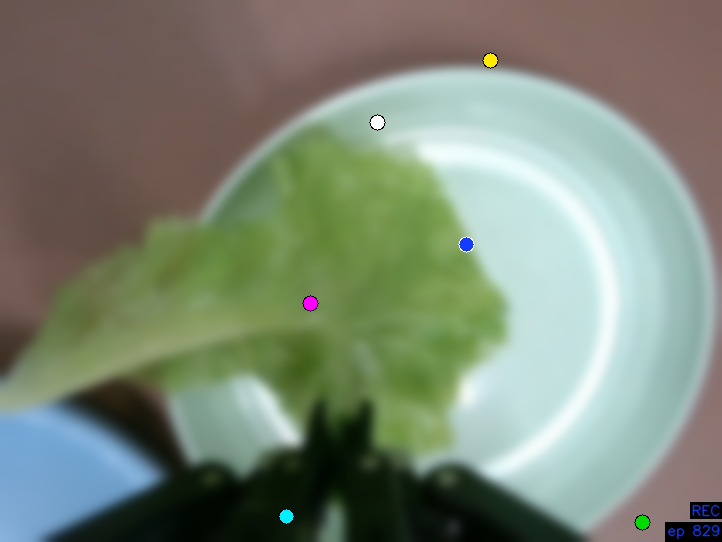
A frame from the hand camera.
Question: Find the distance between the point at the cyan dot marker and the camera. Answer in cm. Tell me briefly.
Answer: Roughly 9.1 cm.

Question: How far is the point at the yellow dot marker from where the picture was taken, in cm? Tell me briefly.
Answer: The point at the yellow dot marker sits about 16.6 cm away.

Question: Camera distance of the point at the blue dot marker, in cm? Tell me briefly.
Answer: About 16.4 cm.

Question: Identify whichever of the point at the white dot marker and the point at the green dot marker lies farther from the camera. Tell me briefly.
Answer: The point at the green dot marker lies farther out.

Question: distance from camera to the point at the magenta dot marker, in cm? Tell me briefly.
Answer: Roughly 14.3 cm from the viewpoint.

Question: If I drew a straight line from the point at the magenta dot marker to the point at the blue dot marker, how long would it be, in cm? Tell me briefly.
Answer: About 6.0 cm.

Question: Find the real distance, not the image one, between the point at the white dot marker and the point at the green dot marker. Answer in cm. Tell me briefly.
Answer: Close to 23.5 cm.

